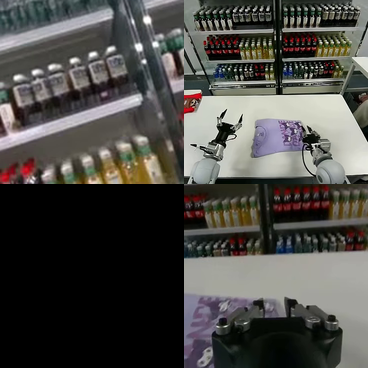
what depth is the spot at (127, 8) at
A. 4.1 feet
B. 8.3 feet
A
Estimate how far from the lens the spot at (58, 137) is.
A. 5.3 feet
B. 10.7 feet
A
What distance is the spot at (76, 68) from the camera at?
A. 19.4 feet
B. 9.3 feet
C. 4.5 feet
C
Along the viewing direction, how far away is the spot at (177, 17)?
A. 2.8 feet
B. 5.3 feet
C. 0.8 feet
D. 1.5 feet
B
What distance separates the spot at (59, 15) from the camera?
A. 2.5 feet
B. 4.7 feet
B
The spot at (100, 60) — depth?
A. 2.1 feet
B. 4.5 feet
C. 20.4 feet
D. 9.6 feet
B
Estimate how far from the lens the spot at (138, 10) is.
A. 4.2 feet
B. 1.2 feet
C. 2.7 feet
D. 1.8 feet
A
